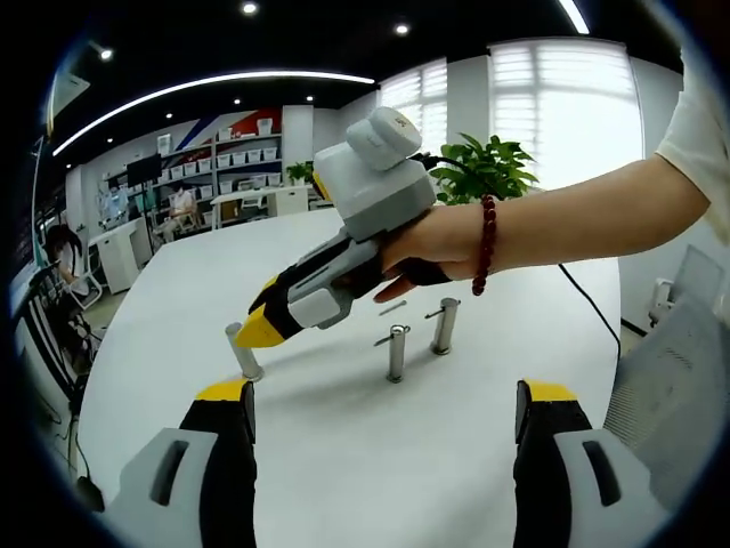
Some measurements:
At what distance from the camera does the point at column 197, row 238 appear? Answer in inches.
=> The camera is 29.0 inches from the point at column 197, row 238.
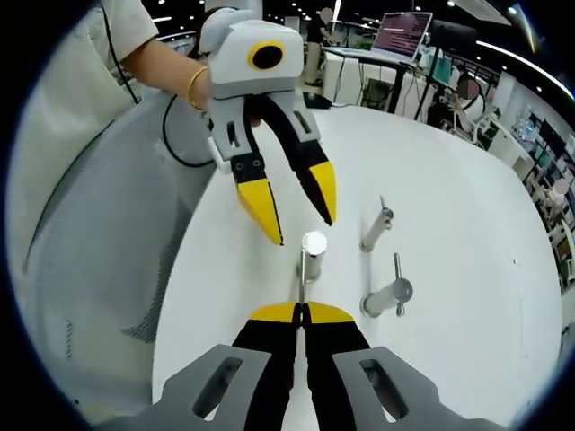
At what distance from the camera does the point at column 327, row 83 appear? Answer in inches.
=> The camera is 65.1 inches from the point at column 327, row 83.
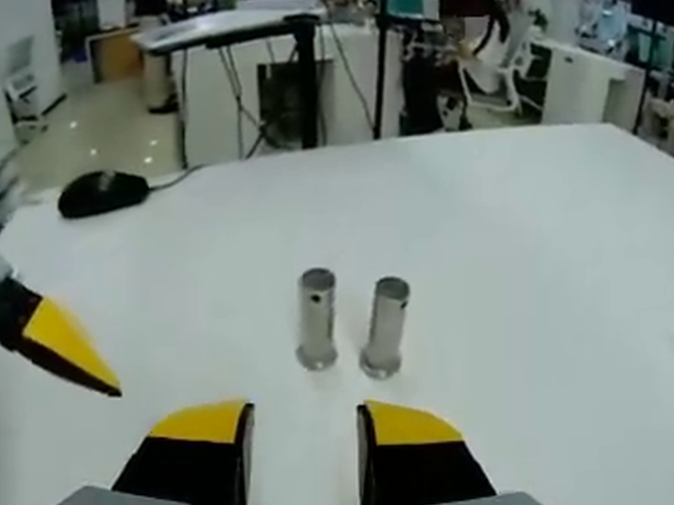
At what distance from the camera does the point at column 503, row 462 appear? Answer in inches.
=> The camera is 7.3 inches from the point at column 503, row 462.
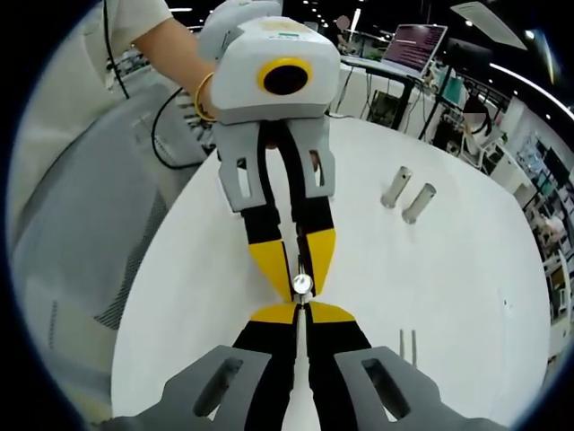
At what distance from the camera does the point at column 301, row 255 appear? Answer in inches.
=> The camera is 5.1 inches from the point at column 301, row 255.
